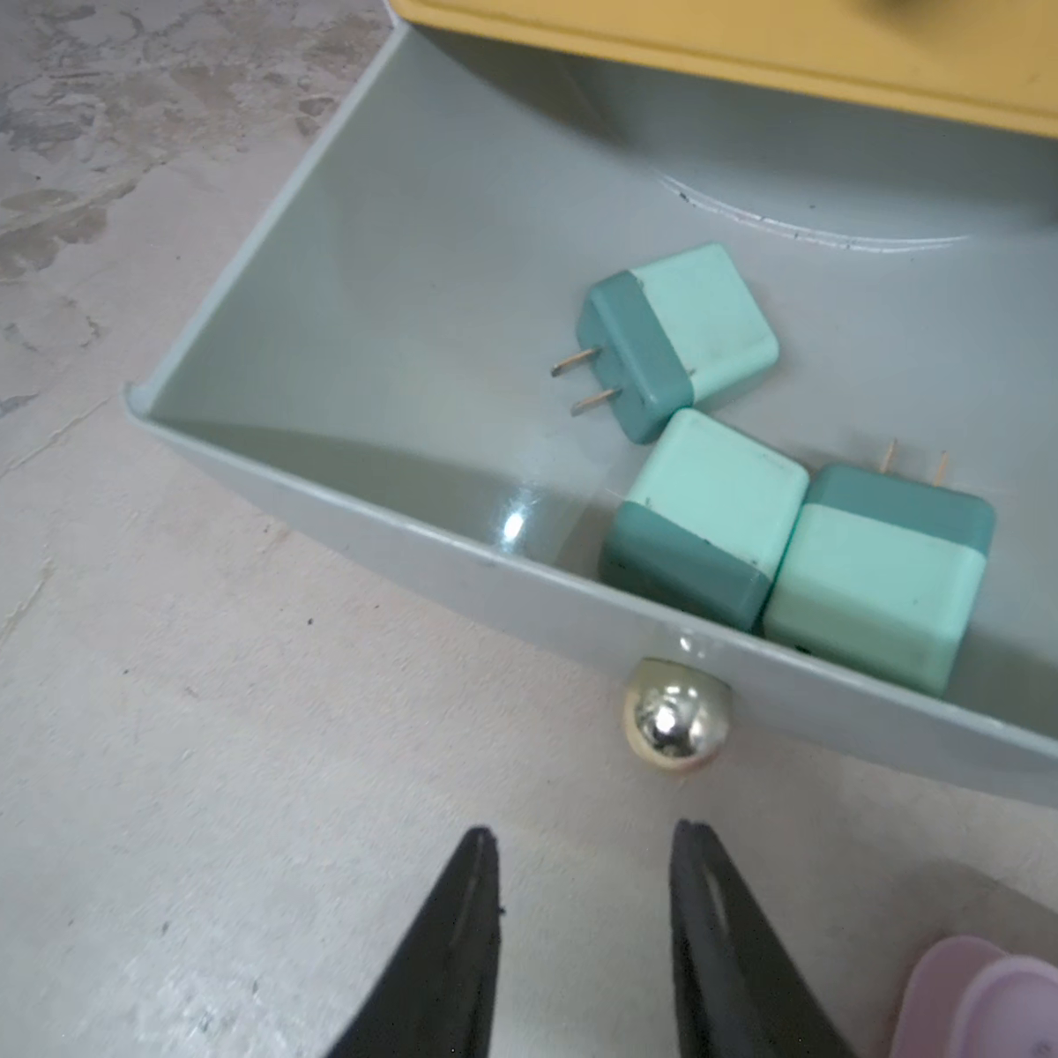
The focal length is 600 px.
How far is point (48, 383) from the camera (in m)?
0.217
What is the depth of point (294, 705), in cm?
17.7
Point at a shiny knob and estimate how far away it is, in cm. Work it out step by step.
Location: (676, 711)
Edges: (624, 702), (727, 733)
Apparent span = √((727 − 624)² + (733 − 702)²) = 108 px
Physical span ≈ 2.2 cm
Distance from the camera = focal length × physical span / apparent span = 600 × 2.2 / 108 = 12.2 cm
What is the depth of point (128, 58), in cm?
28.4
